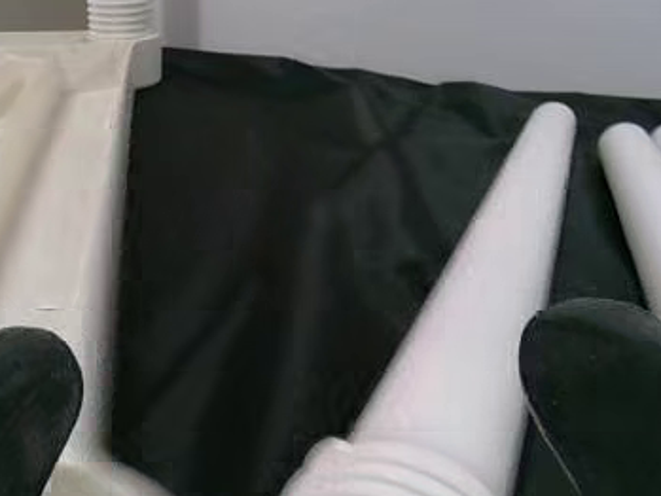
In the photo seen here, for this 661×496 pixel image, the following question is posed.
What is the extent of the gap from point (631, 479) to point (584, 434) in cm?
1.1

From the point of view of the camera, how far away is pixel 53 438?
90mm

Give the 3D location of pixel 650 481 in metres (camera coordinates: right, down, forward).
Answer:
(0.030, 0.023, 0.077)

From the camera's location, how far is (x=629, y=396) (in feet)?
0.27

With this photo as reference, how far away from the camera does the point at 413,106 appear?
22.71 inches

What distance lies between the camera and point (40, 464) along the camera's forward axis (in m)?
0.09

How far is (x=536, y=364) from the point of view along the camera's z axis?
10.3 centimetres

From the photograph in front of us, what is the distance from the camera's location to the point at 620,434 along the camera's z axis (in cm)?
8.3

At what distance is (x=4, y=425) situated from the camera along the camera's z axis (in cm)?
7.3

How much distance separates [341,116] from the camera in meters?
0.57

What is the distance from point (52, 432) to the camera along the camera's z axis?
0.09 metres

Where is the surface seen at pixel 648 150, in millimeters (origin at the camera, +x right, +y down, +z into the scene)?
(166, -51, 430)

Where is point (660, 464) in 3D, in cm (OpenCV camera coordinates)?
(3.1, 2.1, 7.6)
